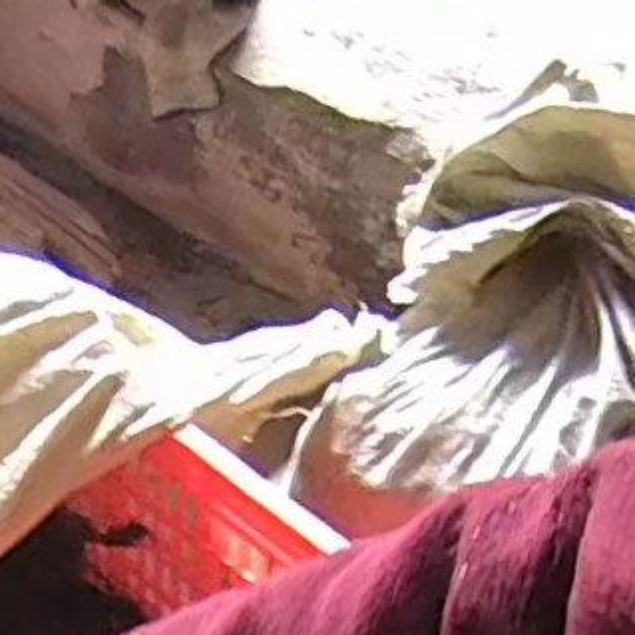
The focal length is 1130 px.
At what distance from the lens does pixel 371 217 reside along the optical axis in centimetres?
108.5

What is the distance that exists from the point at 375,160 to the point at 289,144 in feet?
0.318

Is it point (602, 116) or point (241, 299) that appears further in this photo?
point (241, 299)

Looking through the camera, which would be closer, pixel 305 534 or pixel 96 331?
pixel 305 534

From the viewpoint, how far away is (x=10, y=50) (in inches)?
56.23

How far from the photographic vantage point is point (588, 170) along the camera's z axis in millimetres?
921

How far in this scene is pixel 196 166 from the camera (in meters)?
1.256

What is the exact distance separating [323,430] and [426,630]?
1.578ft

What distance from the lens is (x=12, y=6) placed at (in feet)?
4.524

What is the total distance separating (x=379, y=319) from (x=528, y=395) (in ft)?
0.501

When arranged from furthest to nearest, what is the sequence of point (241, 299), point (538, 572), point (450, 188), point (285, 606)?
point (241, 299) > point (450, 188) > point (285, 606) > point (538, 572)

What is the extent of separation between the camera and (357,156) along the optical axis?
1.096 metres

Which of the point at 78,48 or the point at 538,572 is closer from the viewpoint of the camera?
the point at 538,572

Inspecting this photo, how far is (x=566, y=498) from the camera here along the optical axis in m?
0.311

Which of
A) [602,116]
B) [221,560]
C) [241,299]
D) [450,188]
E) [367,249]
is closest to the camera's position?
[221,560]

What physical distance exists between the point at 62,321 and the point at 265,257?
54.9 cm

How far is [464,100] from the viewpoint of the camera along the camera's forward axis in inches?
44.40

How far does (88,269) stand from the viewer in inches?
48.48

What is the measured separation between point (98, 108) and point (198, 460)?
77.1 cm

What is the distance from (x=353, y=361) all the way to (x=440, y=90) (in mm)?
410

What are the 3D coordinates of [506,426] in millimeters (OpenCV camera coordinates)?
(127, 73, 778)

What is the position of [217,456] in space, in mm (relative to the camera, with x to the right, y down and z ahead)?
(-58, 81, 666)

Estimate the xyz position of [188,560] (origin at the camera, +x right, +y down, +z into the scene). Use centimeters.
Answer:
(-8.3, 15.5, 73.1)
